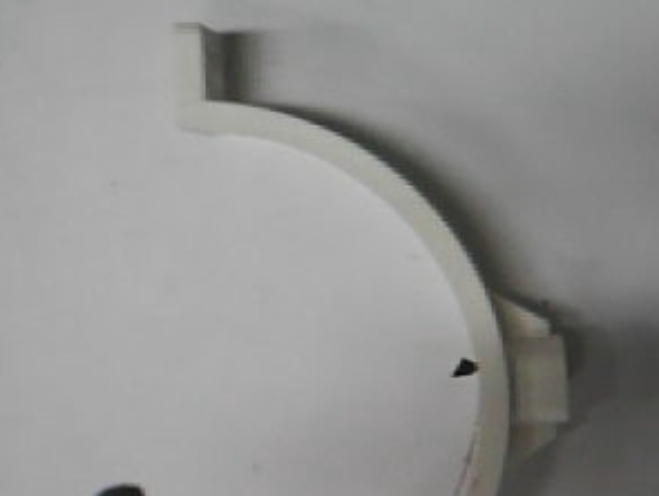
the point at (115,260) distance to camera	24 cm.
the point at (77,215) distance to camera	24 cm.
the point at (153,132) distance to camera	24 cm.
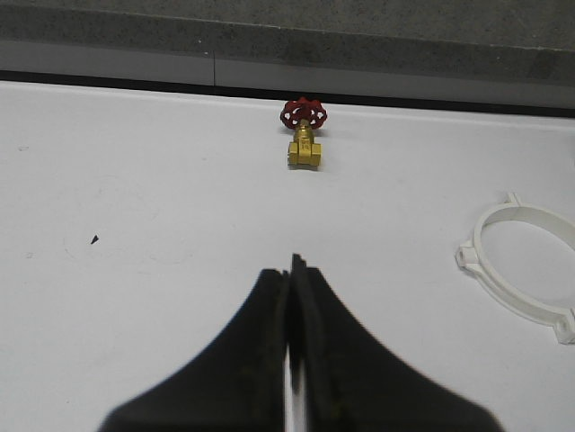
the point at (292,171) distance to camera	47 cm.
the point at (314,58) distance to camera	52 cm.
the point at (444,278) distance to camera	39 cm.
